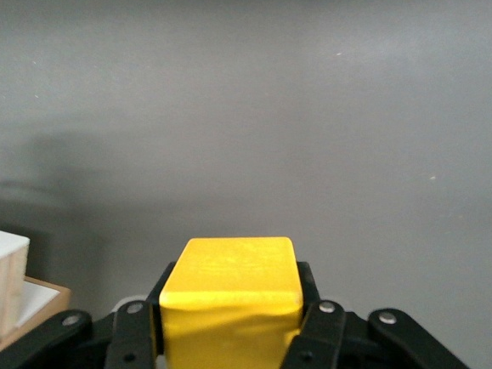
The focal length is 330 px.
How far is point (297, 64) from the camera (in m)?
0.523
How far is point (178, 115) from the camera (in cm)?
55.1
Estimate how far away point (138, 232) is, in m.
0.600
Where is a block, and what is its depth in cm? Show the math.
Pixel: (231, 295)
Opposite edges: (160, 303), (302, 303)
Span in the image = 302 - 160 = 142 px
True span ≈ 5.0 cm
Depth = focal length · true span / span in the image = 330 · 5.0 / 142 = 11.6 cm
